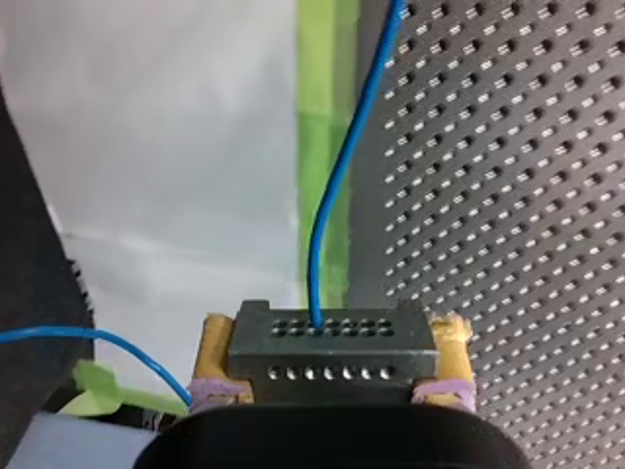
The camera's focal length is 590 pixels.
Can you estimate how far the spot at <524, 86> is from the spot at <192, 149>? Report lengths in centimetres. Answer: 25.8 cm
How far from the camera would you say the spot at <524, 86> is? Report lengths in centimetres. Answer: 35.7 cm, roughly.
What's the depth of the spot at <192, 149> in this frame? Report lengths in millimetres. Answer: Approximately 480 mm.
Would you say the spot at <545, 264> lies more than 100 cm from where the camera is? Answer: no
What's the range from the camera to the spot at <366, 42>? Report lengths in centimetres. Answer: The spot at <366, 42> sits about 37.8 cm away.
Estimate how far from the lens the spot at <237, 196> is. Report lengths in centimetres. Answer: I'd estimate 48.5 cm.
